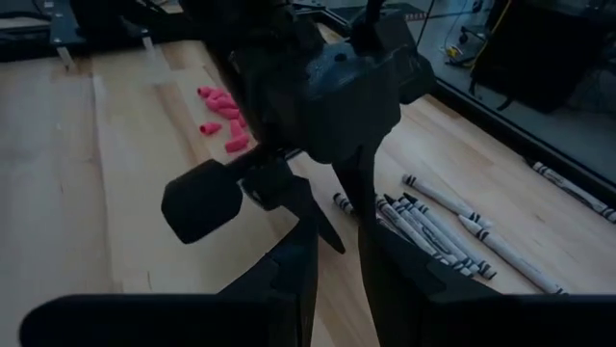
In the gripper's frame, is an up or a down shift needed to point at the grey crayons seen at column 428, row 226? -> In the gripper's own frame, the vertical direction toward the grey crayons seen at column 428, row 226 is down.
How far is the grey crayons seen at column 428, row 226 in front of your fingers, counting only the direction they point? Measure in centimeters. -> In the pointing direction, the distance still to close between the jaws and the grey crayons seen at column 428, row 226 is 12.0 cm.
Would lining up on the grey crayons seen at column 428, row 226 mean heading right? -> yes
